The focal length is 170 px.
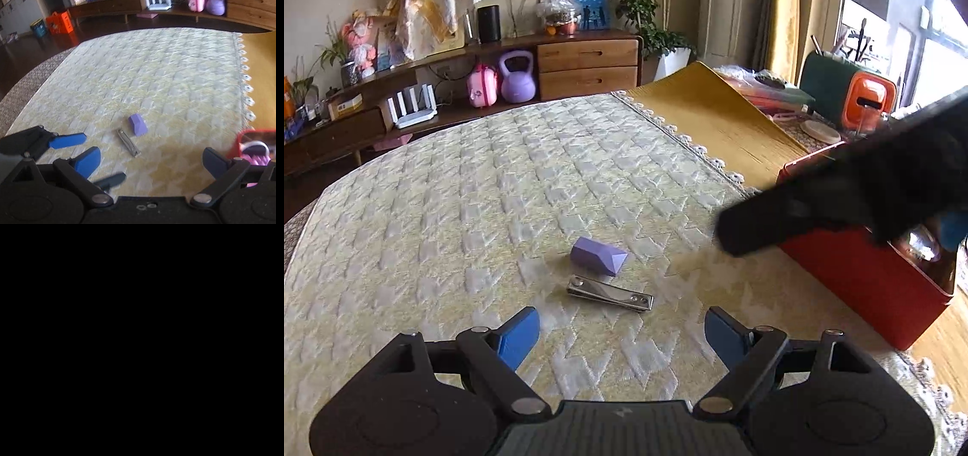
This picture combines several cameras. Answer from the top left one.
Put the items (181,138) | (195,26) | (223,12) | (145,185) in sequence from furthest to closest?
1. (195,26)
2. (223,12)
3. (181,138)
4. (145,185)

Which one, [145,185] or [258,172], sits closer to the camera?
[258,172]

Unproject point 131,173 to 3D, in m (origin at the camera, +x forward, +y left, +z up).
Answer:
(0.247, 0.010, -0.091)

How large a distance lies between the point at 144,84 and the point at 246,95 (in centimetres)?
21.0

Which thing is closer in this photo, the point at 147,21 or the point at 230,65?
the point at 230,65

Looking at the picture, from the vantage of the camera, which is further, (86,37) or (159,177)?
(86,37)

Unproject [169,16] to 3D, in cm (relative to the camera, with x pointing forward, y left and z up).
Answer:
(169.2, -33.3, 105.8)

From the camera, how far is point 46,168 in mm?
81

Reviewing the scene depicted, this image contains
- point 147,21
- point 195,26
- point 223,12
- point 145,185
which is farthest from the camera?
point 147,21

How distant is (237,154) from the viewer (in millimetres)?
171

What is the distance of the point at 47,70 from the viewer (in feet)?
1.72

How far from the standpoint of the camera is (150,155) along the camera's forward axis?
0.26m

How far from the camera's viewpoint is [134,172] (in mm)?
246

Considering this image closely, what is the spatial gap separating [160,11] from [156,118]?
160.2cm

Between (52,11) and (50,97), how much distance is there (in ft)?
8.45

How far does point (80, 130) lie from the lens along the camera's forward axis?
32.1 cm

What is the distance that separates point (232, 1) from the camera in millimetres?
1061

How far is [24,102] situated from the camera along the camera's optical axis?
44.5cm

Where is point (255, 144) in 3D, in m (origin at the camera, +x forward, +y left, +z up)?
(0.178, -0.147, -0.043)

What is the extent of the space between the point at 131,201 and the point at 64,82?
17.61 inches

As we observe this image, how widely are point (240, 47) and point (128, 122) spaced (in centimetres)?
35.8

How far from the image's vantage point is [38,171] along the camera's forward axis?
0.228 feet

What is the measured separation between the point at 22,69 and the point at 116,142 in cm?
223.2
